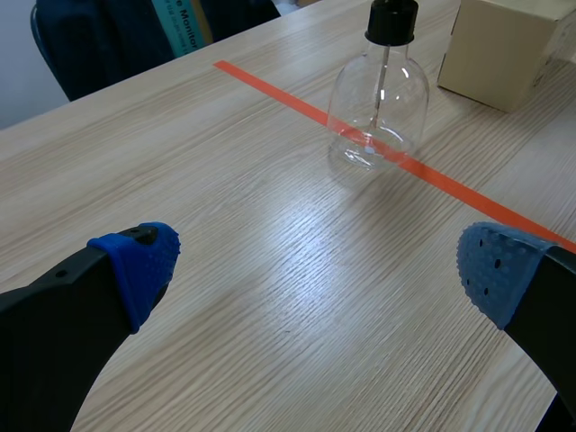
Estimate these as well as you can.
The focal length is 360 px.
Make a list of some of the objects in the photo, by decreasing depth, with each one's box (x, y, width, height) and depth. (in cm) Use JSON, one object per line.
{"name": "dark blue bag", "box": [36, 0, 243, 100], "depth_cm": 53.5}
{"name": "beige cardboard box", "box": [438, 0, 138, 112], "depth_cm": 37.8}
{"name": "orange tape strip", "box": [214, 60, 362, 193], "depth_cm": 32.2}
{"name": "clear bottle", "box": [328, 0, 101, 168], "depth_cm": 31.2}

